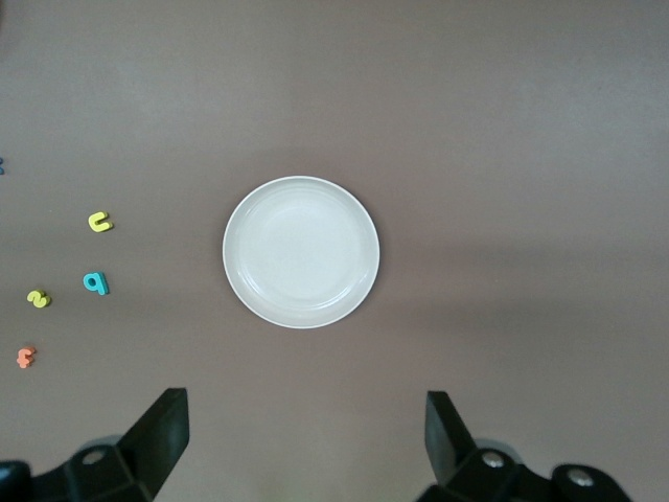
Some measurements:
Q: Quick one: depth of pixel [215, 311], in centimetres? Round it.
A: 56 cm from the camera.
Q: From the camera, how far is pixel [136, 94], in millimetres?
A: 494 mm from the camera.
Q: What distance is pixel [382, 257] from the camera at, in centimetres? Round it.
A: The depth is 54 cm.
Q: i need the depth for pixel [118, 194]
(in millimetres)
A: 522 mm, roughly.
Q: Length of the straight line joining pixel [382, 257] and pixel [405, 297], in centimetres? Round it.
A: ~6 cm
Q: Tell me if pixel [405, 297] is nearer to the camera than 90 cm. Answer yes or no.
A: Yes.
